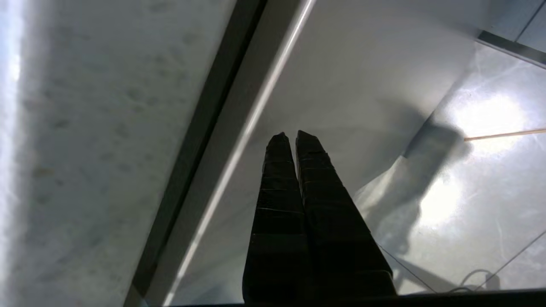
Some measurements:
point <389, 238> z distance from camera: 82.5 cm.
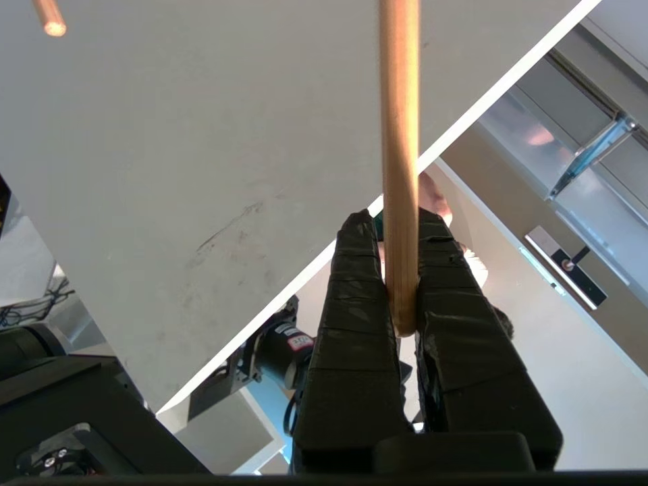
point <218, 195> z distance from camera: 17.8 cm.
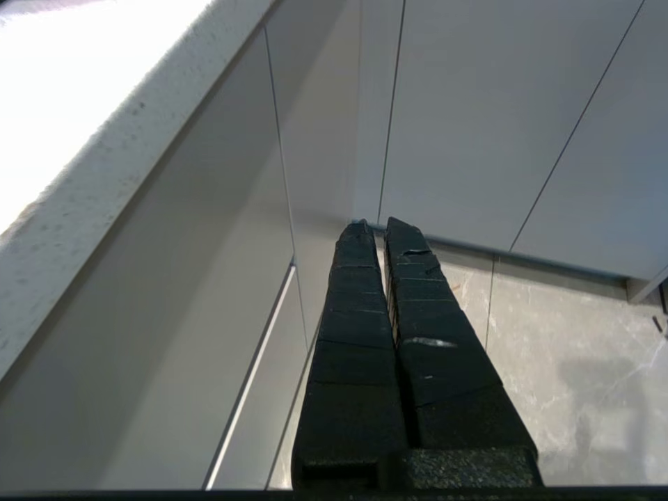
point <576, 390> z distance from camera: 93.8 cm.
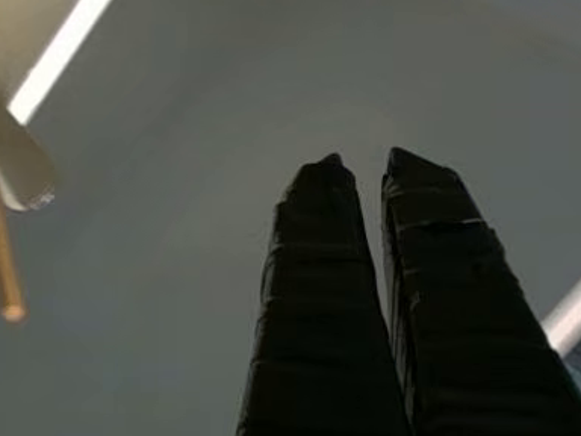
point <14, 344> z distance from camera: 34.7 cm.
